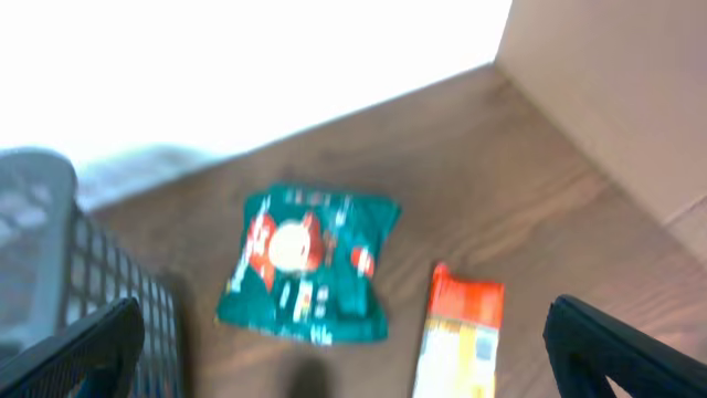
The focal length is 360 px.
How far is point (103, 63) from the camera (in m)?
0.443
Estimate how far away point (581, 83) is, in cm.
54.4
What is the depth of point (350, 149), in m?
0.630
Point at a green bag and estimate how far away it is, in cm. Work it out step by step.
Location: (298, 294)
Edge pixels: (299, 339), (319, 191)
Span in pixels = √((319 − 299)² + (339 − 191)²) = 149 px
Actual span ≈ 18.9 cm
Distance = focal length × actual span ÷ span in pixels = 360 × 18.9 ÷ 149 = 45.7 cm
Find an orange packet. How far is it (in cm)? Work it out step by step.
Location: (455, 375)
Edge pixels: (425, 330), (497, 337)
Span in pixels = √((497 − 425)² + (337 − 330)²) = 72 px
Actual span ≈ 8.6 cm
Distance = focal length × actual span ÷ span in pixels = 360 × 8.6 ÷ 72 = 43.0 cm
